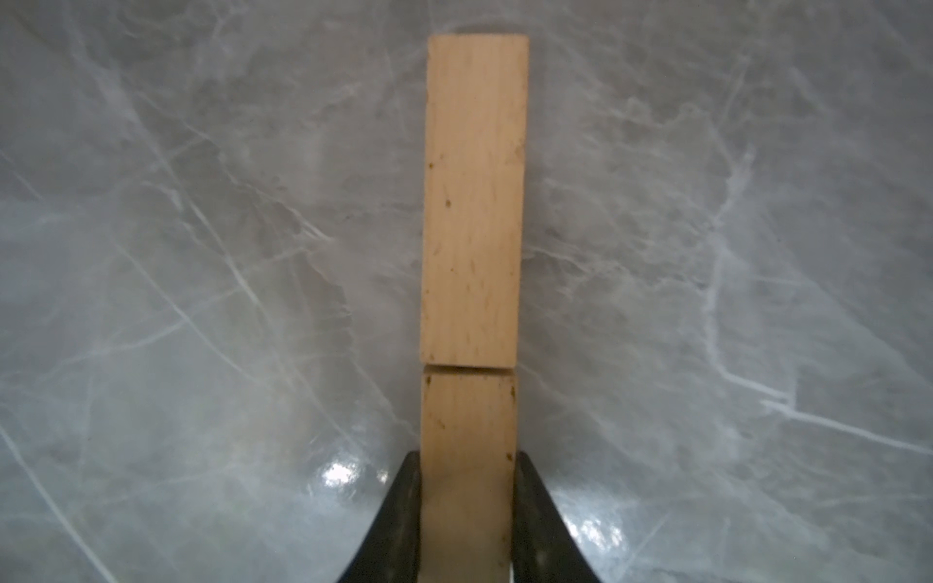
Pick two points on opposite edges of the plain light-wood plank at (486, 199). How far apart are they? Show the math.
Real span ~ 2.4 cm
Opposite edges: (425, 198), (522, 201)
Span in pixels = sqrt((522 - 425)**2 + (201 - 198)**2) = 97 px
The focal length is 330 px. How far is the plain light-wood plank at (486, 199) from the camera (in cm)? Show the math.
Distance from the camera = focal length * real span / span in pixels = 330 * 2.4 / 97 = 8.2 cm
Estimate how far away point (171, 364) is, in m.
0.10
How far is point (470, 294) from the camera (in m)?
0.08
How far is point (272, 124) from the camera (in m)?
0.10
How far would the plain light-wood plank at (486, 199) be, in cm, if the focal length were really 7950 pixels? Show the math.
Distance from the camera = focal length * real span / span in pixels = 7950 * 2.4 / 97 = 196.7 cm
